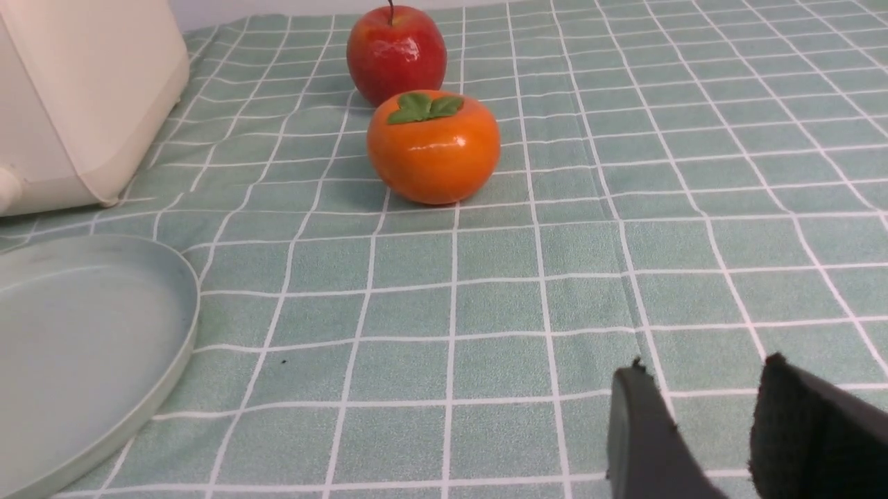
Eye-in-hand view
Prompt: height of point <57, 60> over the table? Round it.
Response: approximately 4 inches

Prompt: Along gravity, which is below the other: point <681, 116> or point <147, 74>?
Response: point <681, 116>

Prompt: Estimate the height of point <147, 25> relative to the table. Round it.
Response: approximately 3 inches

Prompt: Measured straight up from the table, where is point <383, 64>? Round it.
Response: approximately 2 inches

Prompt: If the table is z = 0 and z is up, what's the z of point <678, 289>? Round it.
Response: approximately 0 inches

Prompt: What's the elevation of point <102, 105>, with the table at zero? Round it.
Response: approximately 3 inches

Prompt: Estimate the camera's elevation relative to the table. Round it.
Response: approximately 9 inches

